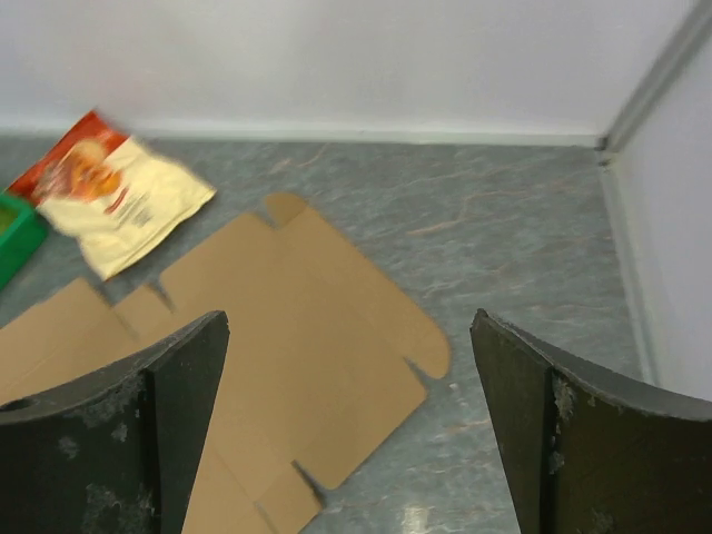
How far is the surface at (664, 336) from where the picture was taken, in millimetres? Approx. 534 millimetres
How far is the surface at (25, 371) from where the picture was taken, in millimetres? Approx. 563 millimetres
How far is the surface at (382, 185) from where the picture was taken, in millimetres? Approx. 657 millimetres
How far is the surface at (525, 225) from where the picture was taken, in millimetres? Approx. 619 millimetres
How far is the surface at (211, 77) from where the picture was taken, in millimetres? Approx. 643 millimetres
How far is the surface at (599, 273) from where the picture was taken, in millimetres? Approx. 584 millimetres
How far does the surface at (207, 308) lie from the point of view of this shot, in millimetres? Approx. 586 millimetres
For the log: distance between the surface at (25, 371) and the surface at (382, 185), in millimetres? Approx. 548 millimetres
